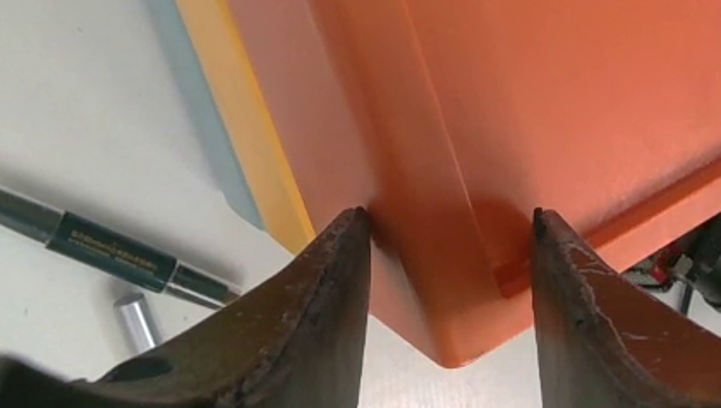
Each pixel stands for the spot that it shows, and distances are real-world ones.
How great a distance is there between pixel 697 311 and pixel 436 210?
37.4 centimetres

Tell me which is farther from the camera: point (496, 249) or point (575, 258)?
point (496, 249)

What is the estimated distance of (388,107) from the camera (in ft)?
0.435

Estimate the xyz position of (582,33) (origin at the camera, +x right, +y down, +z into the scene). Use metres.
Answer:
(0.047, -0.036, 0.149)

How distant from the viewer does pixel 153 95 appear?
0.327 metres

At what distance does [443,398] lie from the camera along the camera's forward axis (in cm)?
40.2

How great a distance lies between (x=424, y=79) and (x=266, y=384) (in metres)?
0.076

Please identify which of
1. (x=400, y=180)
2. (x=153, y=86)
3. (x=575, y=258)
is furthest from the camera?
(x=153, y=86)

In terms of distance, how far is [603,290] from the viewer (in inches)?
3.79

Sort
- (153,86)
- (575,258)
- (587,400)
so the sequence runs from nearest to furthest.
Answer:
1. (587,400)
2. (575,258)
3. (153,86)

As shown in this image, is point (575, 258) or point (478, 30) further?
point (478, 30)

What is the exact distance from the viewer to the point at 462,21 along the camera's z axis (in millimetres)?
139

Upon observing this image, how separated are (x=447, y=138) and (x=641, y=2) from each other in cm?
5.7

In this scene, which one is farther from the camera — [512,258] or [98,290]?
[98,290]

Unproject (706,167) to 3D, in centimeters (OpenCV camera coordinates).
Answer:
(8.2, -0.9, 16.6)

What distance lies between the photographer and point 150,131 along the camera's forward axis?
32.9cm

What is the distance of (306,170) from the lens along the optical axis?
0.177 metres

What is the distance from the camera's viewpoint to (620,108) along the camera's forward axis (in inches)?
6.11

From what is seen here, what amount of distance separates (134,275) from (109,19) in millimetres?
107

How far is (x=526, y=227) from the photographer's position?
150 mm

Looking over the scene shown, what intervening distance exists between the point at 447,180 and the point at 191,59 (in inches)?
8.62

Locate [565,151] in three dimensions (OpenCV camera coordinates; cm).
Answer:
(4.4, -1.1, 15.2)
